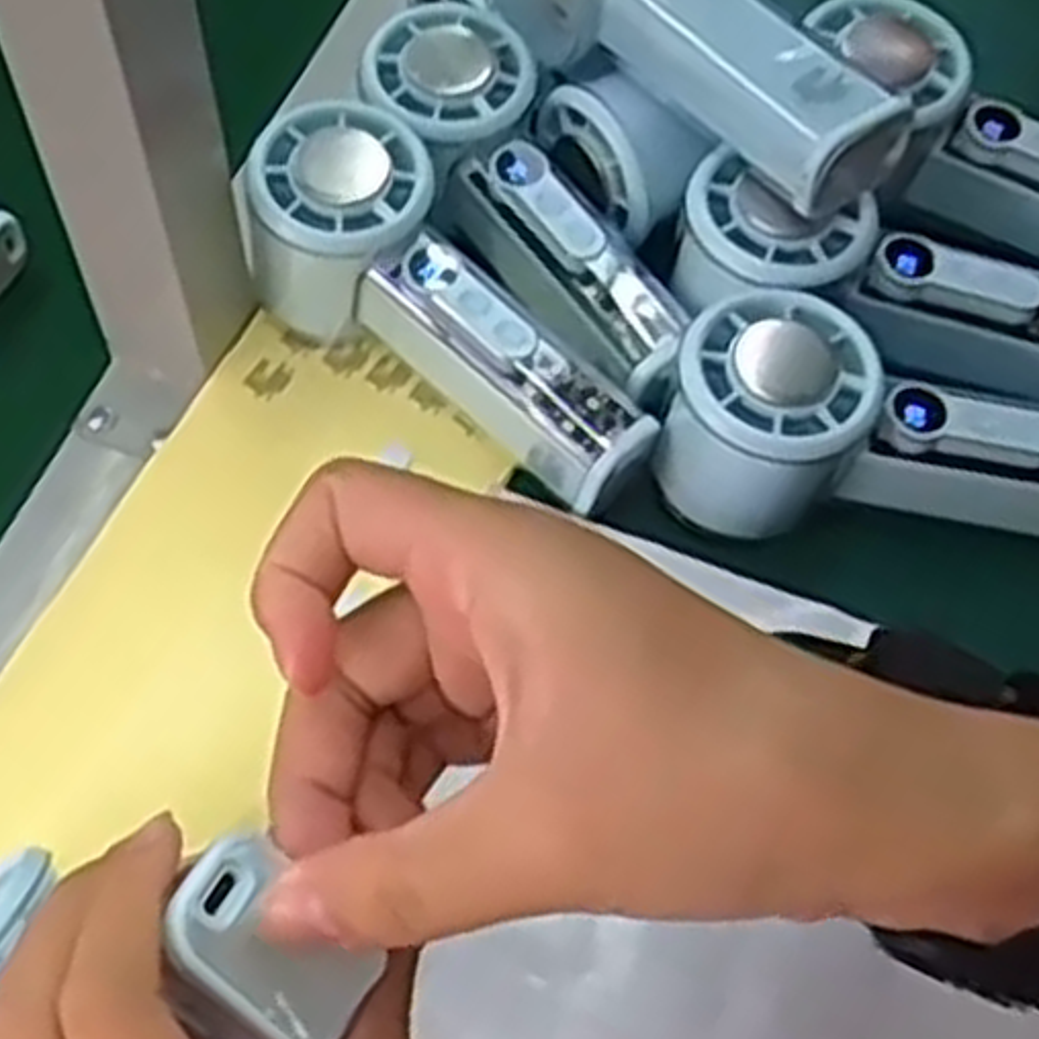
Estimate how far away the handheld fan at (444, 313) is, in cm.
46.7
